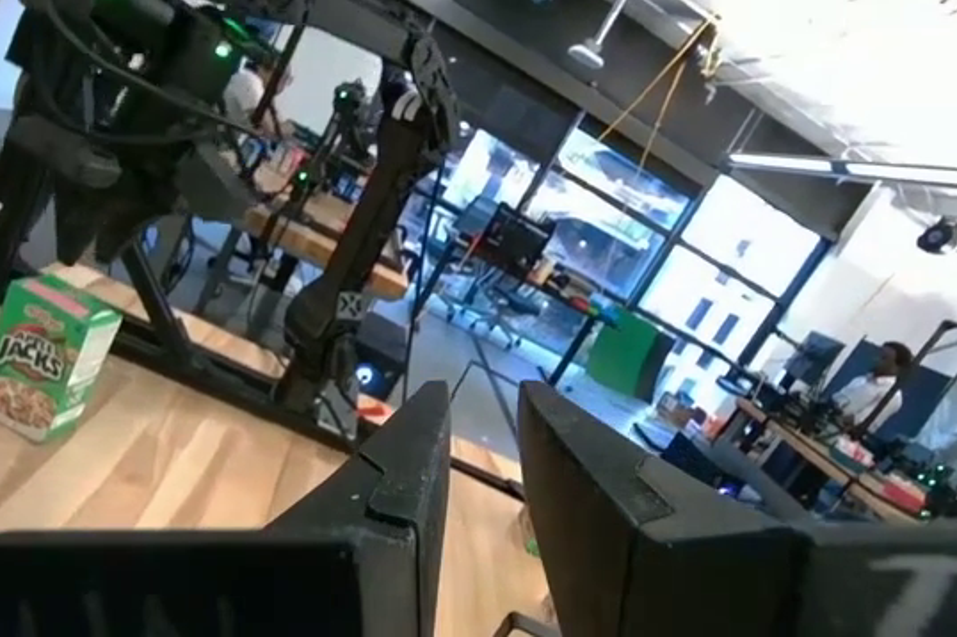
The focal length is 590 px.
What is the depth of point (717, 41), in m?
4.061
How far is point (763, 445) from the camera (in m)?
3.661
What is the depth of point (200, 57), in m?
0.406
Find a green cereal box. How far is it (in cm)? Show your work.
Pixel: (56, 331)
Edge pixels: (12, 427), (72, 288)
Size in the image = sqrt((72 - 12)**2 + (427 - 288)**2) = 151 px
Real size ~ 12.6 cm
Depth = focal length * real size / size in the image = 590 * 12.6 / 151 = 49.2 cm
